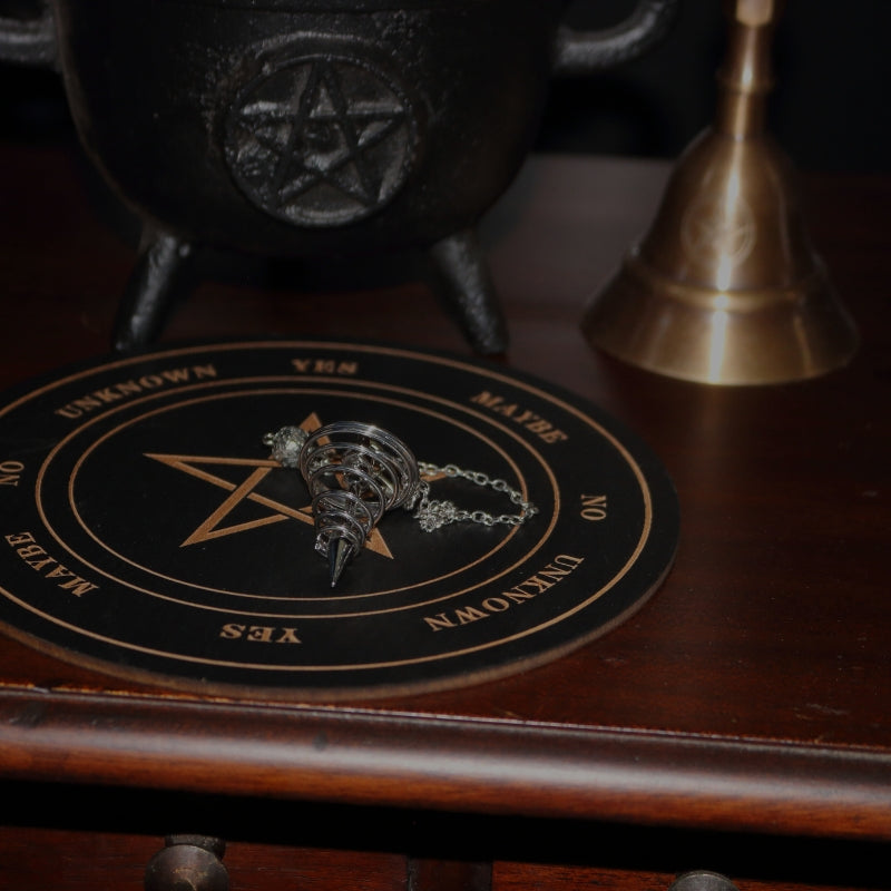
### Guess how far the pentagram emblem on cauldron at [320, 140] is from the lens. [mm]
approximately 577 mm

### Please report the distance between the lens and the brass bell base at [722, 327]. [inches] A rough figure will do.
approximately 24 in

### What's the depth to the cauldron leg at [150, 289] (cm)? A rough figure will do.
approximately 62 cm

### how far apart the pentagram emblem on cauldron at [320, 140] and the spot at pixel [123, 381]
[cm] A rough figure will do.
approximately 8 cm

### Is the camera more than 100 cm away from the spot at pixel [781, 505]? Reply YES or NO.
NO

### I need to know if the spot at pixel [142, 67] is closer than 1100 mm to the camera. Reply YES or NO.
YES

